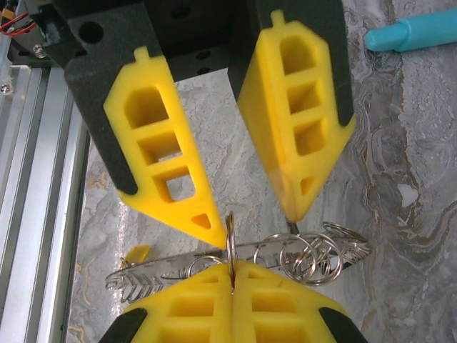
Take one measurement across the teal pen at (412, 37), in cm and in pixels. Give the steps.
Actual size ≈ 3.1 cm
Endpoints: (409, 18), (415, 49)
Apparent size = √((415 - 409)² + (49 - 18)²) = 32 px
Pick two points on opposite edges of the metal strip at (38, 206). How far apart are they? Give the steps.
Actual size ≈ 2.9 cm
Endpoints: (24, 204), (56, 209)
Apparent size = √((56 - 24)² + (209 - 204)²) = 32 px
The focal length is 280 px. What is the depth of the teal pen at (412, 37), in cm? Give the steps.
Distance from the camera = focal length × actual size / apparent size = 280 × 3.1 / 32 = 27.1 cm
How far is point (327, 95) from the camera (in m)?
0.086
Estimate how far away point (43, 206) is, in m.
0.243
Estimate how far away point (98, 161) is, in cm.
25.6
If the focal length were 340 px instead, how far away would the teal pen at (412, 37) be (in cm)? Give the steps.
Distance from the camera = focal length × actual size / apparent size = 340 × 3.1 / 32 = 32.9 cm
